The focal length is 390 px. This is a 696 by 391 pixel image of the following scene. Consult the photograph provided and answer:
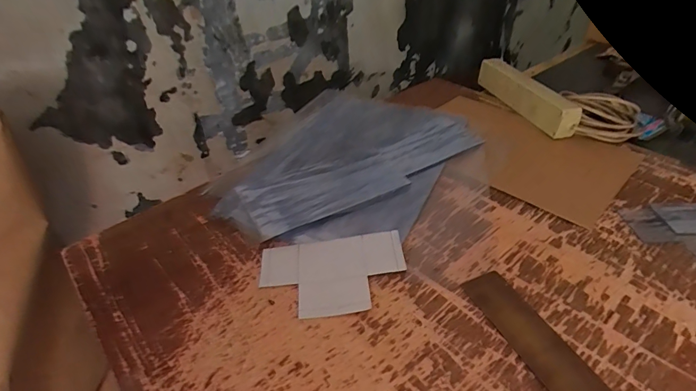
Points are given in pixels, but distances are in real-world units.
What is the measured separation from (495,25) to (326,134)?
3.804 feet

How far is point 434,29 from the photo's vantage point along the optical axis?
133.4 centimetres

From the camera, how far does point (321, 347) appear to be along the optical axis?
39.1cm

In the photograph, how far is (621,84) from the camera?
2.734ft

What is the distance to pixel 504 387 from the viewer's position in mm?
351

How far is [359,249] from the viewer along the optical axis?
47.2 centimetres

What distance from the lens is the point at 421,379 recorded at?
1.177 ft

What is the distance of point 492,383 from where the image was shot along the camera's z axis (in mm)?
354

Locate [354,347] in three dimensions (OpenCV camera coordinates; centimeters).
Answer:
(0.6, 15.0, 38.8)

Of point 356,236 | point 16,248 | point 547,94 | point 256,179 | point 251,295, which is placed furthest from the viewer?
point 16,248

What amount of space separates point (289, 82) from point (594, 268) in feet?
2.70

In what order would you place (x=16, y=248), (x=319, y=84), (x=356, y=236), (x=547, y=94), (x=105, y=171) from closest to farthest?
(x=356, y=236), (x=547, y=94), (x=16, y=248), (x=105, y=171), (x=319, y=84)

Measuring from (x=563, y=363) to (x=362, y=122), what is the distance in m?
0.47

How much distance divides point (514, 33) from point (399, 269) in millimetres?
1615

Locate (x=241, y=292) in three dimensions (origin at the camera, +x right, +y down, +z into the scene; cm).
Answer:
(-12.1, 11.0, 44.5)

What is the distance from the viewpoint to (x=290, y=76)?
1024 mm

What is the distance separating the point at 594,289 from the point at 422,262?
0.19 meters

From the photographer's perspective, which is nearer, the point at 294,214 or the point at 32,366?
the point at 294,214

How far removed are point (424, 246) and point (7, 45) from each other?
32.81 inches

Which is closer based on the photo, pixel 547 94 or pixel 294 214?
pixel 294 214

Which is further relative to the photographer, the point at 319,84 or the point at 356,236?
the point at 319,84

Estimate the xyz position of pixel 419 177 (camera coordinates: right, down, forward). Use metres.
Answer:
(0.108, -0.028, 0.591)

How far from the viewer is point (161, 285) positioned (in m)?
0.46
